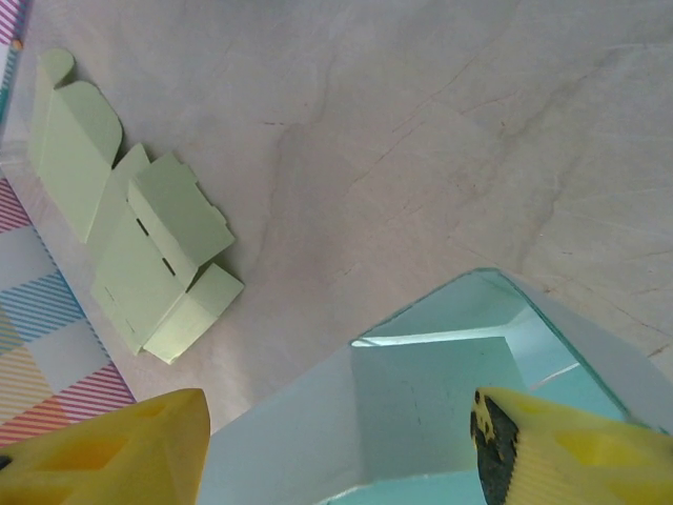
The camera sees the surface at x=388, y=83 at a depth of 0.225 m.
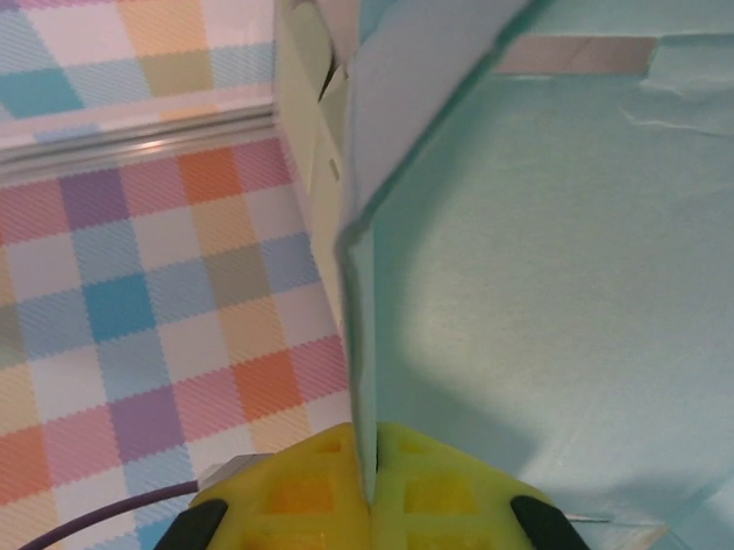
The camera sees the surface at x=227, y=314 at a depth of 0.697 m.
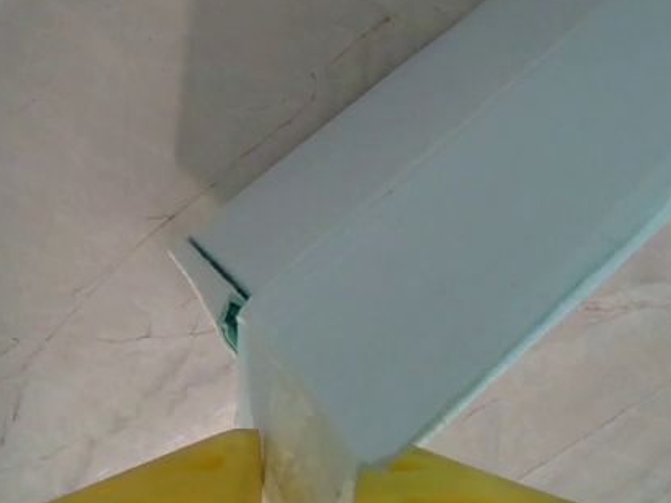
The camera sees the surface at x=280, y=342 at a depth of 0.089 m.
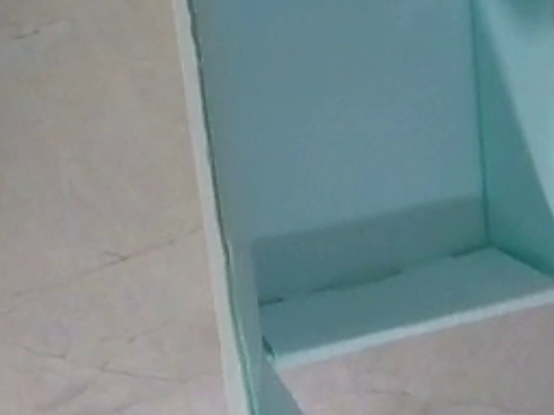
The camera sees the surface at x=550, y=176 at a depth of 0.295 m.
